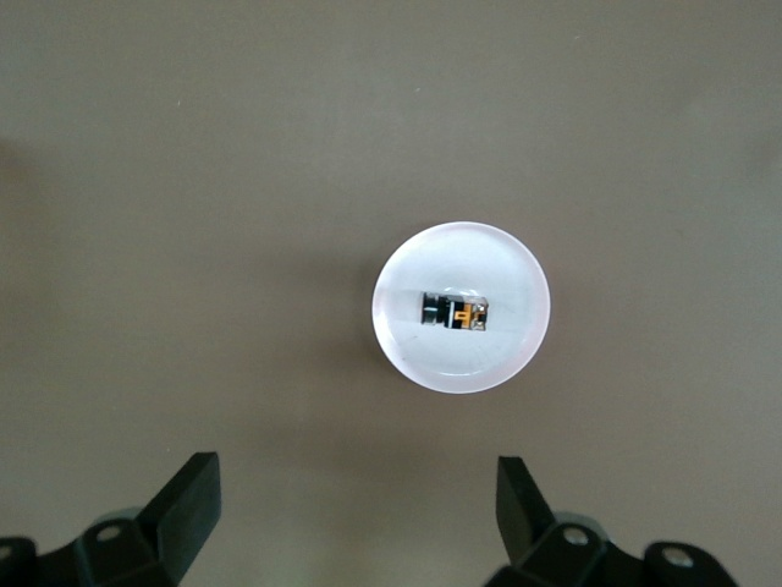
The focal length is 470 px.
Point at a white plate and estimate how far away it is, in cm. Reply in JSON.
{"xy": [457, 257], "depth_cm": 49.5}
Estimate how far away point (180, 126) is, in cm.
47.8
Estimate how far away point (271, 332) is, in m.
0.522
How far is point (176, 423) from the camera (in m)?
0.549
